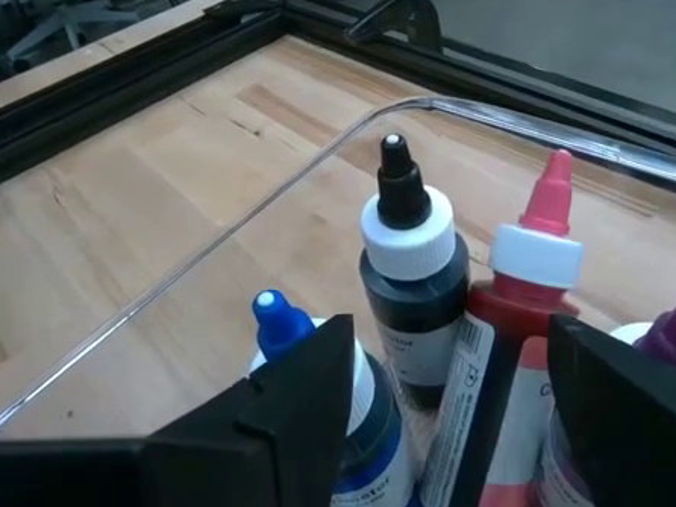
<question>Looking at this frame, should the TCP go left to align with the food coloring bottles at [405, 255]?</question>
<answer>Yes</answer>
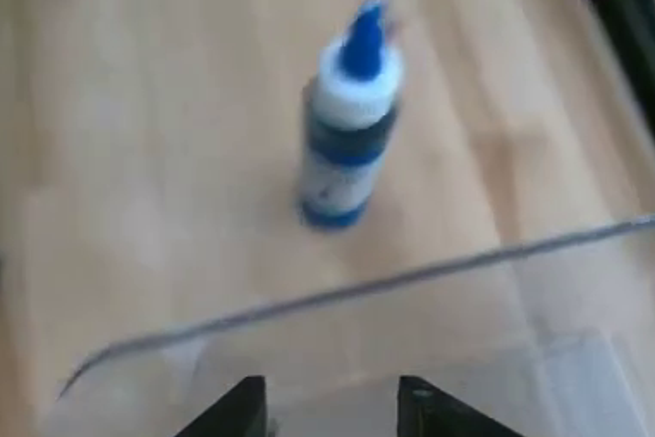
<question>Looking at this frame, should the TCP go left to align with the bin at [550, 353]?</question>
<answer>No</answer>
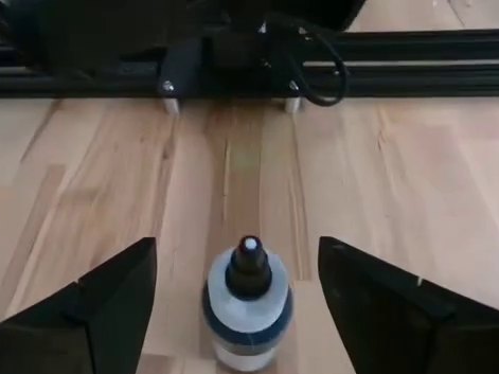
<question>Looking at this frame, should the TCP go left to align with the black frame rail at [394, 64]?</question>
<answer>No</answer>
